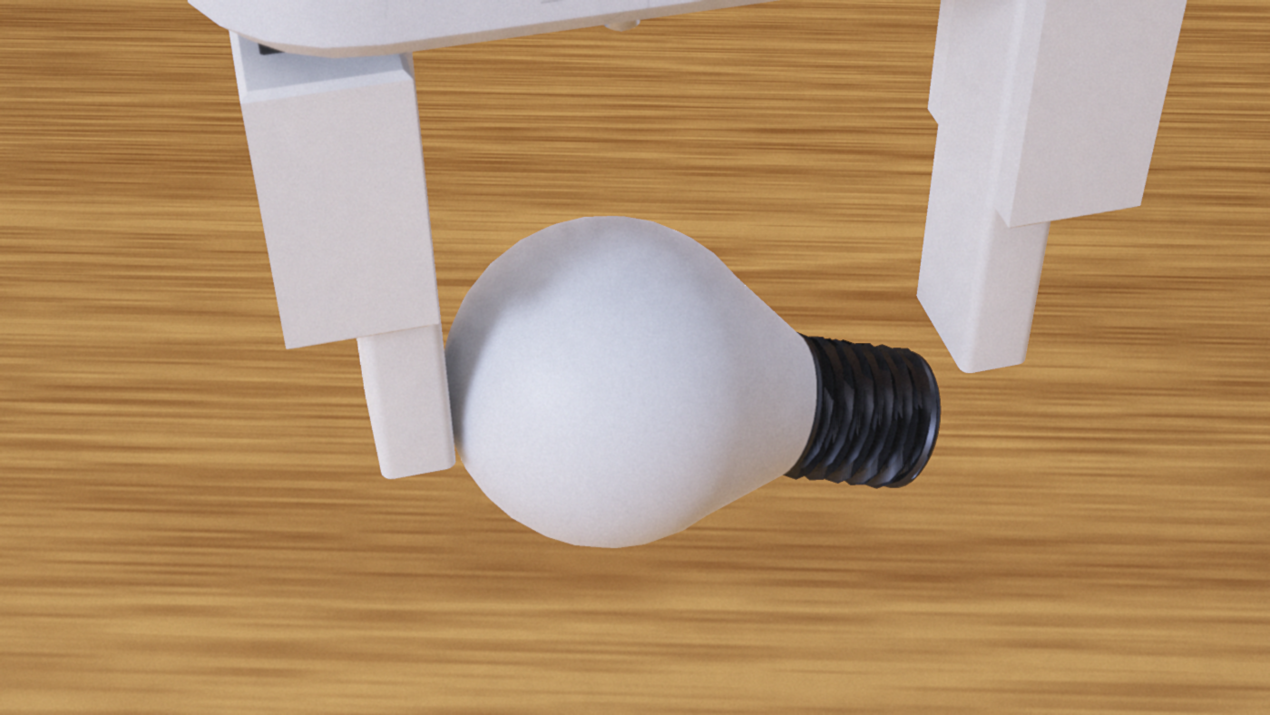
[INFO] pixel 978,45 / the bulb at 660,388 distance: 7 cm
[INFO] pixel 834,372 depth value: 30 cm
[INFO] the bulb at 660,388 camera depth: 27 cm
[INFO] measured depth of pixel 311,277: 24 cm
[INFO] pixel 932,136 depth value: 60 cm
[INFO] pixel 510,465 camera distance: 27 cm
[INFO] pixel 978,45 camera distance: 27 cm
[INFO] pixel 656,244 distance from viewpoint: 28 cm
